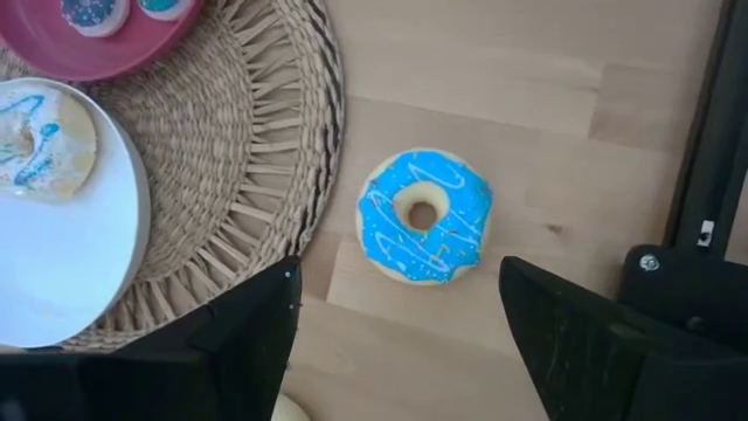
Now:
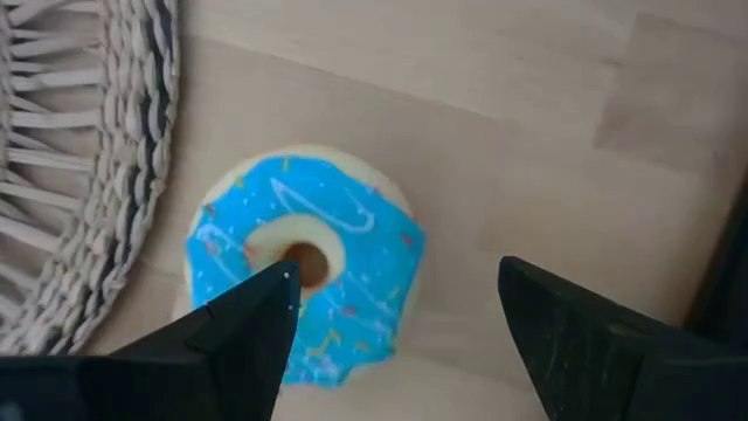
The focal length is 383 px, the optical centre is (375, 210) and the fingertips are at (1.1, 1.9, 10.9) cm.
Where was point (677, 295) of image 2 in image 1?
[654, 222]
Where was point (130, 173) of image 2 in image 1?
[316, 173]
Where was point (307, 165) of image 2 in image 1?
[427, 154]
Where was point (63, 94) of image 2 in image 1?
[280, 132]
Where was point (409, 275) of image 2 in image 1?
[485, 210]
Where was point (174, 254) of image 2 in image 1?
[339, 219]
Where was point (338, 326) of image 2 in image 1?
[447, 242]
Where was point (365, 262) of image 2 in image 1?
[461, 204]
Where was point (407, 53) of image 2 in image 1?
[472, 94]
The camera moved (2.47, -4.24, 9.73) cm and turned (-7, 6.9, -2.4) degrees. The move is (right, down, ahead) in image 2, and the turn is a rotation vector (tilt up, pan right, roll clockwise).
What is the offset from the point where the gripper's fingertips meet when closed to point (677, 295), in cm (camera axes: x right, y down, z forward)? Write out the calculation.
Match in image 1: (654, 222)
Lens distortion: small
Corrected for the turn = (654, 222) rotated by (7, -6.9, 2.4) degrees = (589, 186)
Shift in y = 186 − 295 = -109 px
Pixels from centre = 186 − 210 = -24 px
Depth = (focal length × move down − pixels from centre × move ahead) / shift = (383 × (-4.24) − (-24) × 9.73) / (-109) = (-1623.92 − (-233.52)) / (-109) = -1390.4 / (-109) = 12.8 cm
Right of the camera = (x − centre x) × depth / focal length = (677 − 375) × 12.8 / 383 = 10.1 cm
Down from the camera = (y − centre y) × depth / focal length = (295 − 210) × 12.8 / 383 = 2.8 cm
Offset = (right, down, depth) − fingertips = (10.1, 2.8, 12.8) − (1.1, 1.9, 10.9) = (9.0, 0.9, 1.9) cm
If I closed now, would that point be between the fingertips? no
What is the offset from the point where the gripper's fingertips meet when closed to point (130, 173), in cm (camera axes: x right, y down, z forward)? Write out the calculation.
Match in image 1: (316, 173)
Lens distortion: small
Corrected for the turn = (316, 173) rotated by (7, -6.9, 2.4) degrees = (269, 120)
Shift in x = 269 − 130 = 139 px
Pixels from centre = 269 − 375 = -106 px
Depth = (focal length × move right − pixels from centre × move ahead) / shift = (383 × 2.47 − (-106) × 9.73) / 139 = (946.01 − (-1031.38)) / 139 = 1977.39 / 139 = 14.2 cm
Right of the camera = (x − centre x) × depth / focal length = (130 − 375) × 14.2 / 383 = -9.1 cm
Down from the camera = (y − centre y) × depth / focal length = (173 − 210) × 14.2 / 383 = -1.4 cm
Offset = (right, down, depth) − fingertips = (-9.1, -1.4, 14.2) − (1.1, 1.9, 10.9) = (-10.2, -3.3, 3.3) cm
If I closed now, would that point be between the fingertips? no
